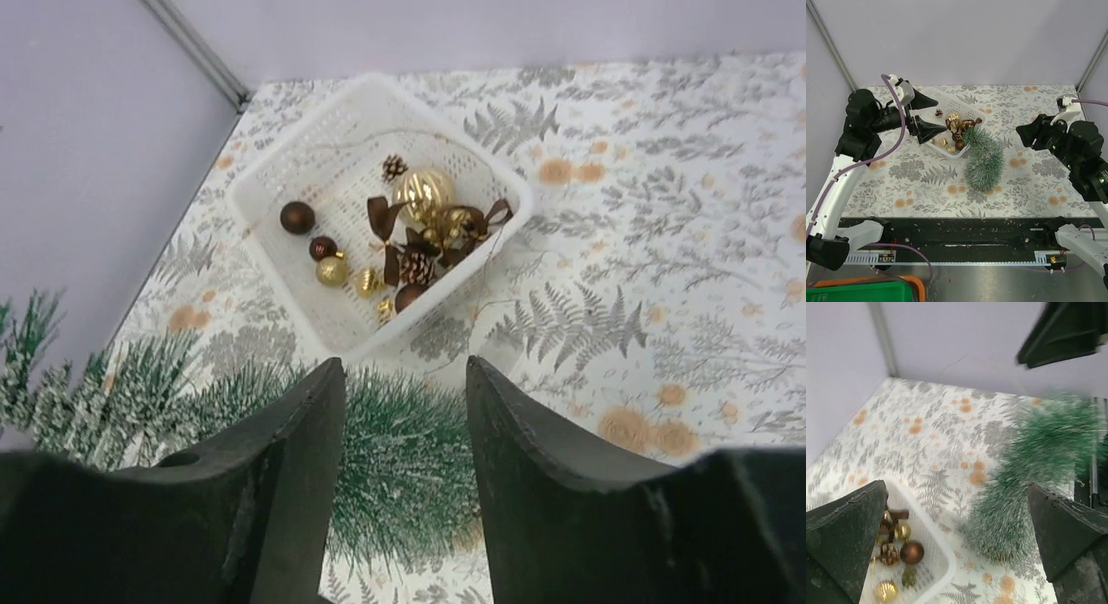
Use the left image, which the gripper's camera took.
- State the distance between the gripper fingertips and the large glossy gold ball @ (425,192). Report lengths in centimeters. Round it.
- About 43 centimeters.
